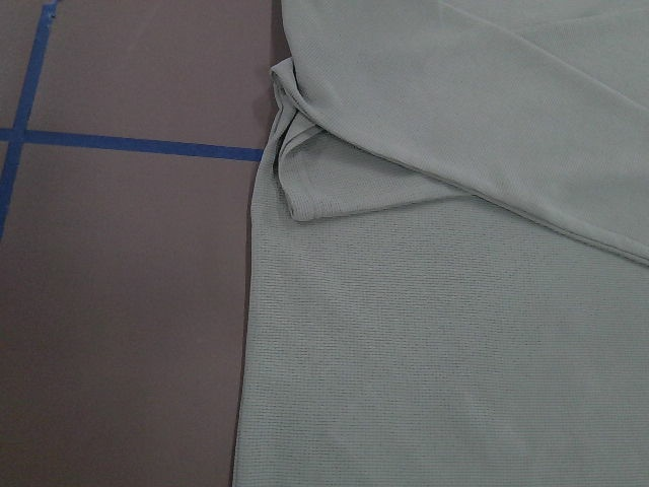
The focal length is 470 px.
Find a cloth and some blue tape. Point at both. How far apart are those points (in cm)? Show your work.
Cloth: at (449, 311), depth: about 33.2 cm
Blue tape: at (32, 136), depth: about 33.2 cm
Difference across the image: about 31.9 cm
Depth difference = 33.2 - 33.2 = 0.0 cm
Total distance = sqrt(difference across the image^2 + depth difference^2) = sqrt(31.9^2 + 0.0^2) = 31.9 cm
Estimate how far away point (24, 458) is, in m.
0.278
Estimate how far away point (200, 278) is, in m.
0.319
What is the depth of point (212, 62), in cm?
36.5
